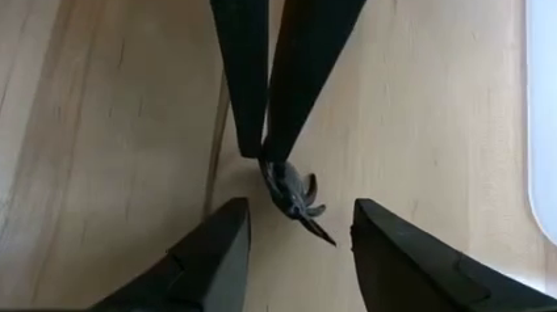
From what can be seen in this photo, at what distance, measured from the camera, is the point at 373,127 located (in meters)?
0.13

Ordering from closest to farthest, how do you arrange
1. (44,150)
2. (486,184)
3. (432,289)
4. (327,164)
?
1. (432,289)
2. (44,150)
3. (327,164)
4. (486,184)

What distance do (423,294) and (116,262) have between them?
6.6 centimetres

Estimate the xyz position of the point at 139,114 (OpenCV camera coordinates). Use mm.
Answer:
(-34, -10, 105)

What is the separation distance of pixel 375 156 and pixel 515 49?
0.08m

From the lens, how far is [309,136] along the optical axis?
0.12m

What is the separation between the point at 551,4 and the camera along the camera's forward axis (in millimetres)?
180

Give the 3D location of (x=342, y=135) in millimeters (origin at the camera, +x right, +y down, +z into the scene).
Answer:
(19, -6, 128)

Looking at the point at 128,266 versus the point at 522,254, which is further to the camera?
the point at 522,254

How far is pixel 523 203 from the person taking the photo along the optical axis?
15.2cm

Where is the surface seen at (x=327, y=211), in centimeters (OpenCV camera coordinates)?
(1.4, 1.6, 12.1)

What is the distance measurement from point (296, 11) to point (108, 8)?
51mm

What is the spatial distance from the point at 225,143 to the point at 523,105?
0.12 m

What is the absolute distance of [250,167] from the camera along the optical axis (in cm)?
11.4

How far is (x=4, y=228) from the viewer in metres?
0.09

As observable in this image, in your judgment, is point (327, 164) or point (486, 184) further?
point (486, 184)

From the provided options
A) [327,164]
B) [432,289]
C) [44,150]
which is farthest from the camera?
[327,164]

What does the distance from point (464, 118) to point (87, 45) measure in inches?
4.75

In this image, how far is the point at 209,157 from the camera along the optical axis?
110 millimetres

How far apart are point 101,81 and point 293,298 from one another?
7.3 centimetres

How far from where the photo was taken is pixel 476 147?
148mm

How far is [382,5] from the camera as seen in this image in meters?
0.14

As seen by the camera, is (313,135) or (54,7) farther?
(313,135)
